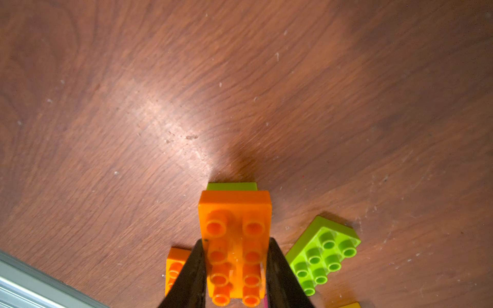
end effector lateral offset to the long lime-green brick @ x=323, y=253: 6.0 cm right
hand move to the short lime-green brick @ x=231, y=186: 0.6 cm left; 2.0 cm up; 2.7 cm forward
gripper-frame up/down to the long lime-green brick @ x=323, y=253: 2.8 cm down
